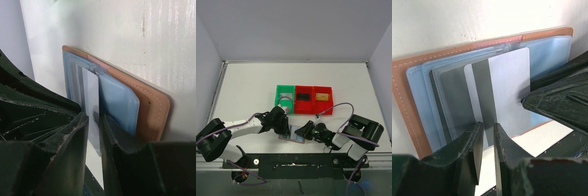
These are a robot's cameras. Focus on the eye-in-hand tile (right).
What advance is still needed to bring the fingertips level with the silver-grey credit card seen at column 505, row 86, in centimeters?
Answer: 2.3
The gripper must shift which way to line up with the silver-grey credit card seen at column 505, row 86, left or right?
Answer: right
